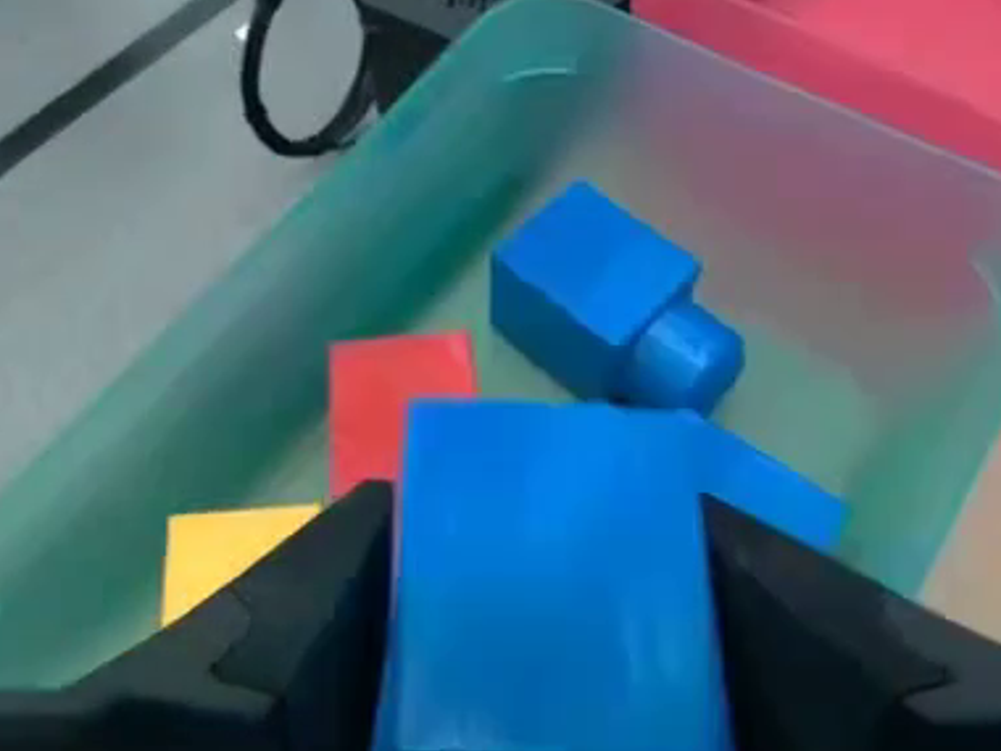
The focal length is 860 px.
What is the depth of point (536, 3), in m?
0.183
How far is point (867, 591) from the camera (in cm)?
7.4
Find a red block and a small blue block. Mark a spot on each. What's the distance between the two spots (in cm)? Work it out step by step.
Red block: pixel (391, 372), depth ≈ 18.0 cm
Small blue block: pixel (554, 652), depth ≈ 8.1 cm
Difference in the image plane ≈ 3.6 cm
Depth difference = 18.0 - 8.1 = 9.9 cm
Straight-line distance = √(difference in the image plane² + depth difference²) = √(3.6² + 9.9²) = 10.5 cm
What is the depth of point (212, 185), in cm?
132.8
